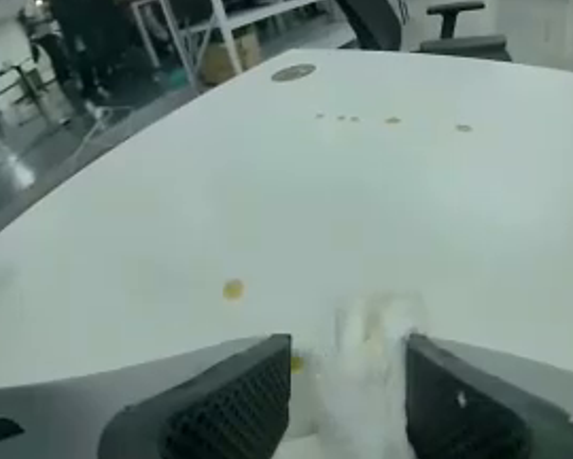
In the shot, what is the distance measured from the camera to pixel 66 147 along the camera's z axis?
6.834 ft

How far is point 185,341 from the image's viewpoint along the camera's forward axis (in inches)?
5.97

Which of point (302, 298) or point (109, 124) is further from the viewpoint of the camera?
point (109, 124)

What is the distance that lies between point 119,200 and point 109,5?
11.471ft

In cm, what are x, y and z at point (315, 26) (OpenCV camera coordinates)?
(27.0, -231.1, 322.2)

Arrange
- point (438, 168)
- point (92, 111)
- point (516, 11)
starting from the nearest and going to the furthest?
point (438, 168) → point (92, 111) → point (516, 11)

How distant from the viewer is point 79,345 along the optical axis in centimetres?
16.7

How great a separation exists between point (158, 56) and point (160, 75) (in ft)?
1.91

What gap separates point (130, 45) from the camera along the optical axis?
2.86 meters

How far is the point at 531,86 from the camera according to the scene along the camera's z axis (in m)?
0.22

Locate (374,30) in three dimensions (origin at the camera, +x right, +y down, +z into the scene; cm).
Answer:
(26.3, -62.2, 86.1)

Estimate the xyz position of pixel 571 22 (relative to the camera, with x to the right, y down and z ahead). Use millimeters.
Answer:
(3130, -2255, 2242)

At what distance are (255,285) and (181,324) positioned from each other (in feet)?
0.14

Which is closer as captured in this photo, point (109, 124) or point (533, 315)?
point (533, 315)

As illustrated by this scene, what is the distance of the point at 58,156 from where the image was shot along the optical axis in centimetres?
203.6

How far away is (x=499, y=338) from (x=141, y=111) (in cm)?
244.9

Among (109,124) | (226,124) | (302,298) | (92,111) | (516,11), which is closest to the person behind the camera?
(302,298)

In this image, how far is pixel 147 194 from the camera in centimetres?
25.8

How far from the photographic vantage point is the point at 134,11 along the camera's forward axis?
8.965ft

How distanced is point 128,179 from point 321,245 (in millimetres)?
212

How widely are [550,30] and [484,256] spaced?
380.6 cm

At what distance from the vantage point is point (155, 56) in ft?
10.03

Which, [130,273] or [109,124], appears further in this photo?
[109,124]
